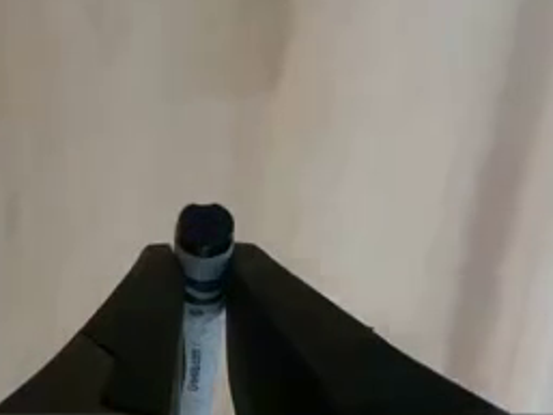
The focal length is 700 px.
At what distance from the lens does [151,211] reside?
21.2cm

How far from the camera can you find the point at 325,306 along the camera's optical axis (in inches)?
3.36

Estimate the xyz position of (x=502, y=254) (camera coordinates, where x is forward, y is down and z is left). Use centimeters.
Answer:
(32.6, 1.9, -9.5)

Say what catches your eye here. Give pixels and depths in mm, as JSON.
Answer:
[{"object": "silvery-grey crayon", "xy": [201, 323], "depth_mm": 100}]

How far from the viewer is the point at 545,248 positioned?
0.34 m

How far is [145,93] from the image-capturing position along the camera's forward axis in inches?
7.73

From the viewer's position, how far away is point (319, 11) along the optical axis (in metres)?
0.22

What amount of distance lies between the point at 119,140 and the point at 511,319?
0.728 ft

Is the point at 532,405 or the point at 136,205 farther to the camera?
the point at 532,405

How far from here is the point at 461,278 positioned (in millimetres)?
315

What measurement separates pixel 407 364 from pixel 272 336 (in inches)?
0.60

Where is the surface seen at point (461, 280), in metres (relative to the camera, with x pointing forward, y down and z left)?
(0.315, 0.030, -0.075)

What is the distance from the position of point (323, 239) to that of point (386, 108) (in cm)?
5.1

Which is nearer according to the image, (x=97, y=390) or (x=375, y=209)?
(x=97, y=390)

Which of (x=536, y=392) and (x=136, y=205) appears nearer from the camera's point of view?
(x=136, y=205)

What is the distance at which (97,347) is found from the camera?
0.07 metres

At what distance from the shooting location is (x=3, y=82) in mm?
171

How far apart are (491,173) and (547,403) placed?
0.15m
